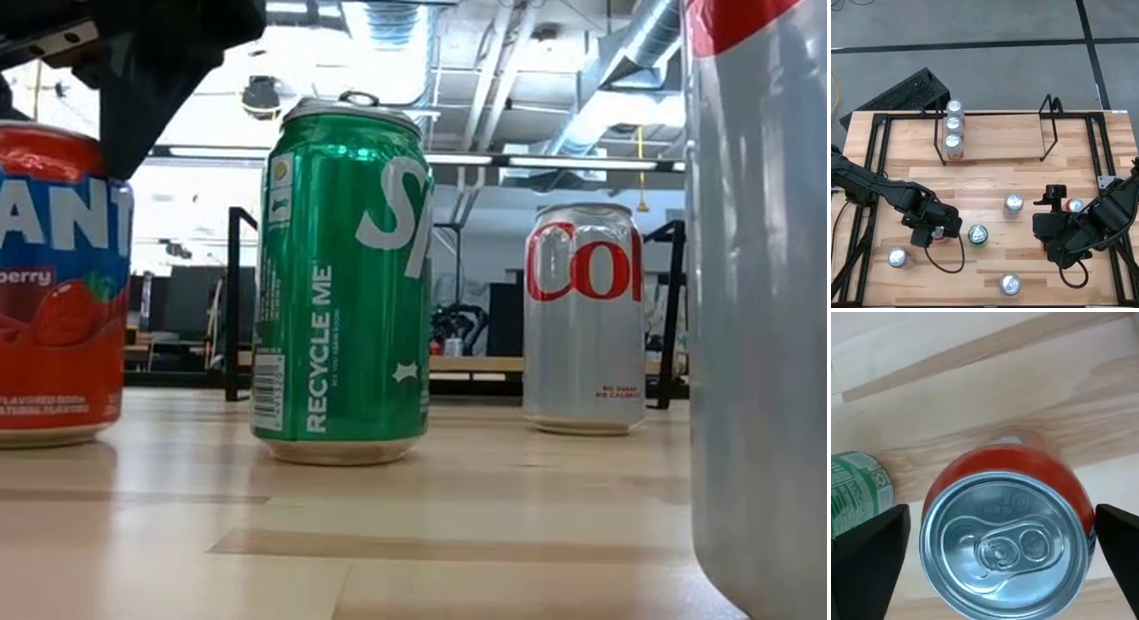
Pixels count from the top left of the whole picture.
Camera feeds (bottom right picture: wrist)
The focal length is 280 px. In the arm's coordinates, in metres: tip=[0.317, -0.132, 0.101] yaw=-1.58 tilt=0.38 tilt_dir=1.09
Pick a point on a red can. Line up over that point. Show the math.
Red can: pixel (1006, 536)
Where the gripper would land: (1003, 517)
Error right in the picture ~ 0.007 m
Error up in the picture ~ 0.002 m
Picture right, in the arm's axes = (cos(yaw), sin(yaw)) = (cos(-1.58), sin(-1.58)) = (-0.009, -1.000)
Picture up, in the arm's axes = (-sin(yaw), cos(yaw)) = (1.000, -0.009)
Move = error right * picture right + error up * picture up = 0.007 * (-0.009, -1.000) + 0.002 * (1.000, -0.009) = (0.002, -0.007) m
Target = tip + move = (0.317, -0.132) + (0.002, -0.007) = (0.319, -0.139) m
Distance to move = sqrt(0.002**2 + (-0.007)**2) = 0.007 m
Lined up before the move (within 0.02 m)? 0.007 < 0.02, so yes
